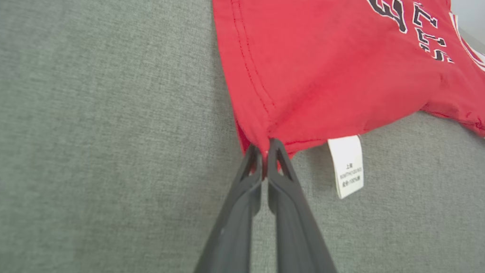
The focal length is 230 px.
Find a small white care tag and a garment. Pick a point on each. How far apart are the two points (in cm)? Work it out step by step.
Small white care tag: pixel (345, 146), depth ≈ 12.8 cm
Garment: pixel (347, 56), depth ≈ 16.3 cm
Gap across the image ≈ 6.2 cm
Depth gap = 16.3 - 12.8 = 3.5 cm
Distance = sqrt(gap across the image^2 + depth gap^2) = sqrt(6.2^2 + 3.5^2) = 7.1 cm
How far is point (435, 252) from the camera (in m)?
0.16
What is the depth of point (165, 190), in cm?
10.3
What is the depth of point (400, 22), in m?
0.23
